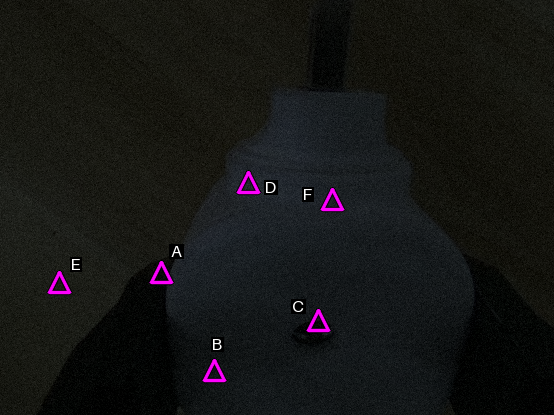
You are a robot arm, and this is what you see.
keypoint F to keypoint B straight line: 3.7 centimetres
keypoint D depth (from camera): 6.9 centimetres
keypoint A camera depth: 7.7 centimetres
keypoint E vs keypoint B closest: keypoint B
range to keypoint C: 6.8 centimetres
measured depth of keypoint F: 6.5 centimetres
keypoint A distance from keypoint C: 3.2 centimetres
